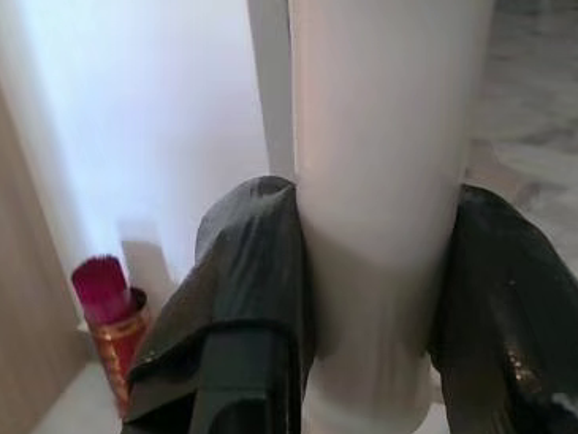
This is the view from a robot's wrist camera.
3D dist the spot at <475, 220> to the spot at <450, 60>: 0.9 inches
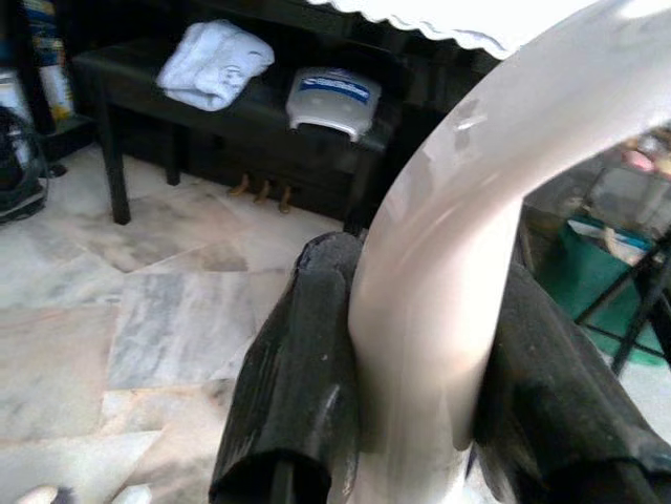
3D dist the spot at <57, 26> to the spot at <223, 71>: 30.6 inches
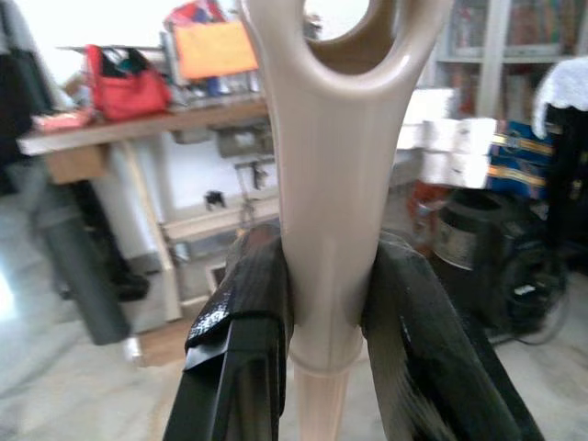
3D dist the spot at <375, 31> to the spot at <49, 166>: 40.8 inches
